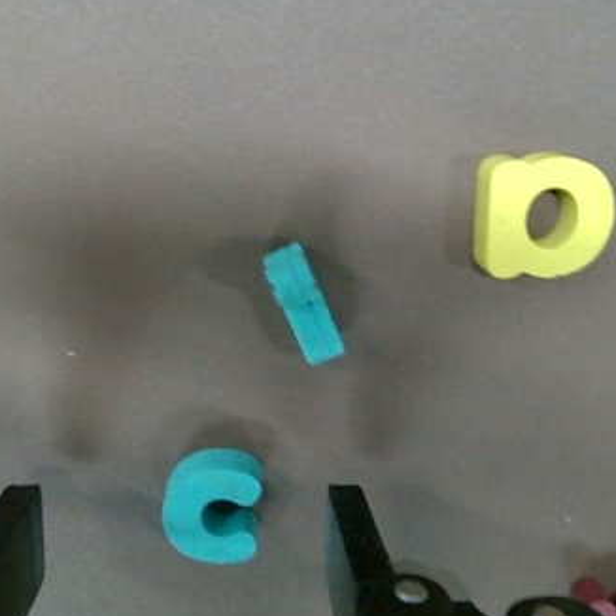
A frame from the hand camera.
<question>In the image seen by the wrist camera, must the arm shift upward or downward to aim at the yellow letter seen at <511, 182>? Use a full sentence.</question>
<answer>From the wrist cam's viewpoint, getting the tool on the yellow letter seen at <511, 182> means going up.</answer>
<question>How much lateral travel brings the tool tip in line with the yellow letter seen at <511, 182> in m? Use a full sentence.</question>
<answer>Laterally, the yellow letter seen at <511, 182> lies away from the gripper tips by 0.064 m right.</answer>
